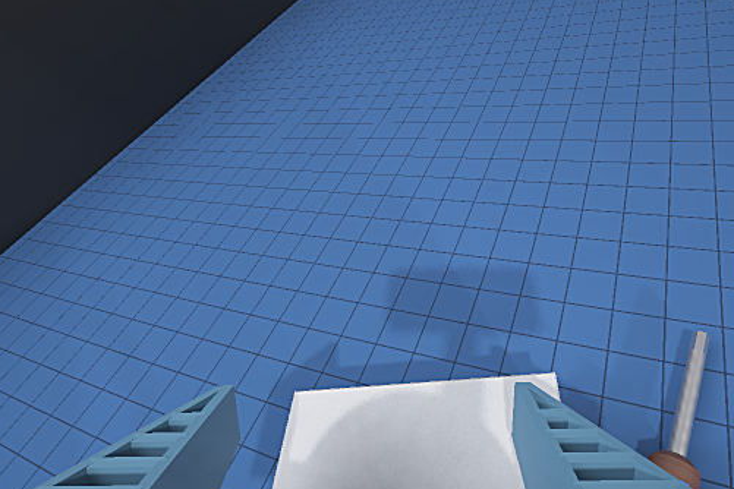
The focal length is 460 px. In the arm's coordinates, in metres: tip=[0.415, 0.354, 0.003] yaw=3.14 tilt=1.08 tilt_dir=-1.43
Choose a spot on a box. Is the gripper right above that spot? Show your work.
Box: pixel (406, 482)
Spot straight below the gripper: (405, 450)
Offset right in the image ≈ 0.000 m
Offset up in the image ≈ -0.009 m
Image right, in the arm's axes = (cos(yaw), sin(yaw)) = (cos(3.14), sin(3.14)) = (-1.000, 0.002)
Image up, in the arm's axes = (-sin(yaw), cos(yaw)) = (-0.002, -1.000)
Move = offset right * image right + offset up * image up = 0.000 * (-1.000, 0.002) + (-0.009) * (-0.002, -1.000) = (0.000, 0.009) m
Target = tip + move = (0.415, 0.354) + (0.000, 0.009) = (0.415, 0.363) m
Length of the move = sqrt(0.000^2 + 0.009^2) = 0.009 m
Lined up (within 0.02 m)? 0.009 < 0.02, so yes
